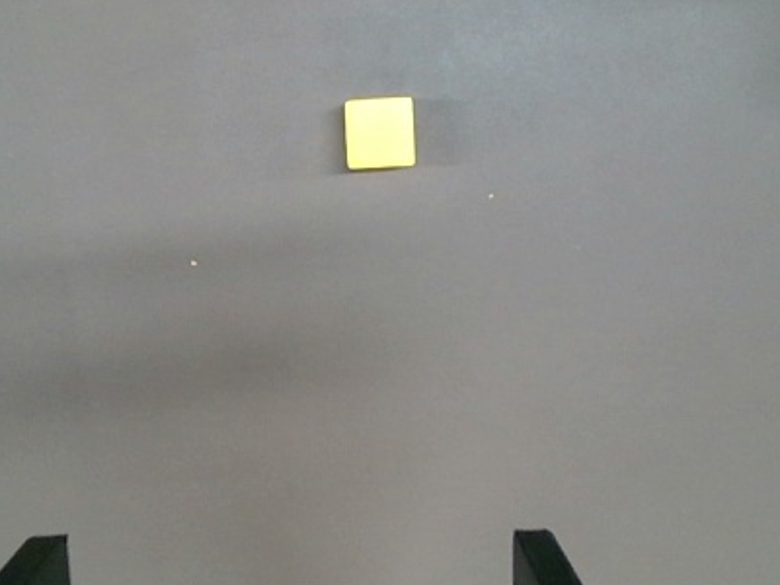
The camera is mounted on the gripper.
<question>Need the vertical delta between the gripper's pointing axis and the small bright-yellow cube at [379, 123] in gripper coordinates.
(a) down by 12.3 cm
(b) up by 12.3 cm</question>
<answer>b</answer>
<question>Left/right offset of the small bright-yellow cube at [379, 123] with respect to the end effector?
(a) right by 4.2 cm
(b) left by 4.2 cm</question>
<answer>a</answer>
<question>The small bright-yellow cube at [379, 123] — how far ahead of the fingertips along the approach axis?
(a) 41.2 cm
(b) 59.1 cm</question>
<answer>a</answer>
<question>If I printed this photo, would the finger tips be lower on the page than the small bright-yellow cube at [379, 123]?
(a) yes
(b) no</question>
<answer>a</answer>
